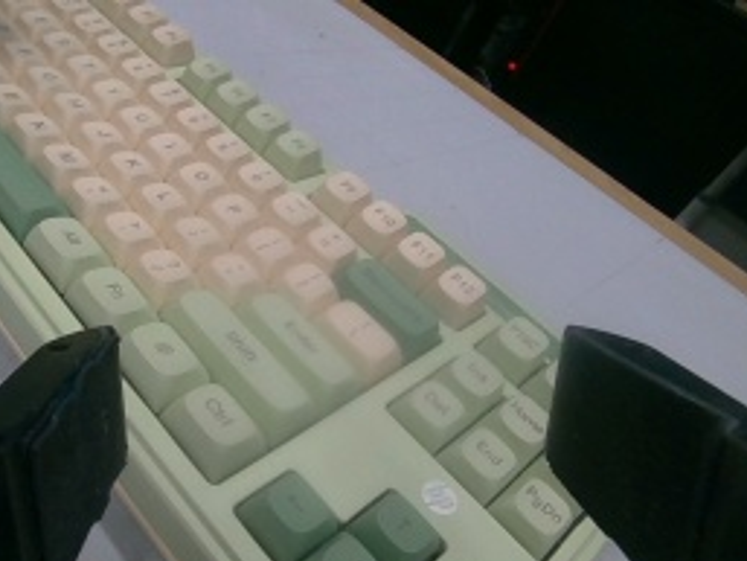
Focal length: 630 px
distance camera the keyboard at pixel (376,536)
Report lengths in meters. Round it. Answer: Depth: 0.15 meters.
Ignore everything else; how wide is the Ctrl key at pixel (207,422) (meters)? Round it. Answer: Something like 0.02 meters.
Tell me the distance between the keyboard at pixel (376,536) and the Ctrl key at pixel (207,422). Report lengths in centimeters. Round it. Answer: Looks like 5 centimeters.
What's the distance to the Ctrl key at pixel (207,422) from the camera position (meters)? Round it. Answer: Looks like 0.15 meters.
